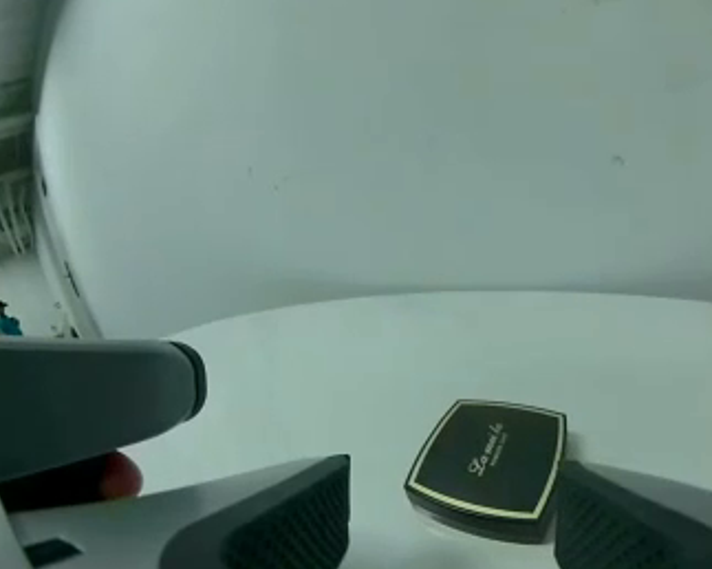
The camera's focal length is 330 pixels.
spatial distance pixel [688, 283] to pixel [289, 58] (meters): 0.533
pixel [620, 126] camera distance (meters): 0.213
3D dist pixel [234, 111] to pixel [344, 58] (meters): 0.232
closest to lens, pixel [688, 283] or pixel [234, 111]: pixel [688, 283]
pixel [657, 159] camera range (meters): 0.200
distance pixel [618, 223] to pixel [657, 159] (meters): 0.069
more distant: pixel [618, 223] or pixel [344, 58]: pixel [344, 58]
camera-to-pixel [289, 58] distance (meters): 0.412
